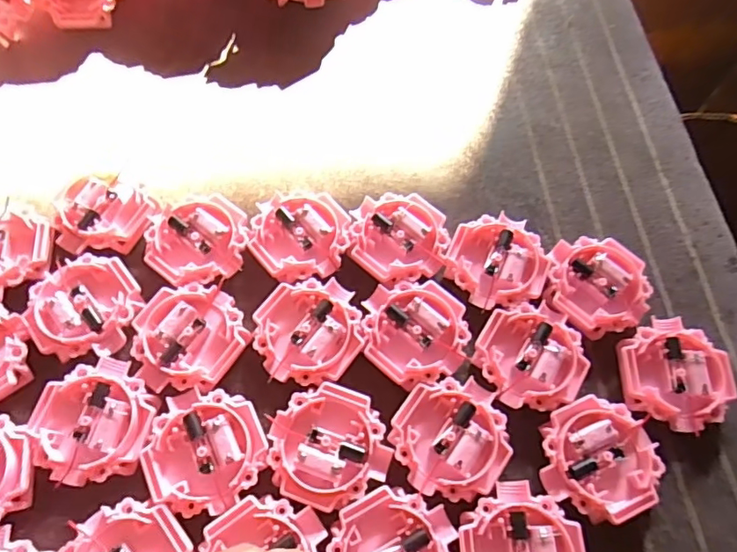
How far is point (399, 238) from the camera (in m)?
0.285
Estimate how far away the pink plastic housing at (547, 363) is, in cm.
26.7
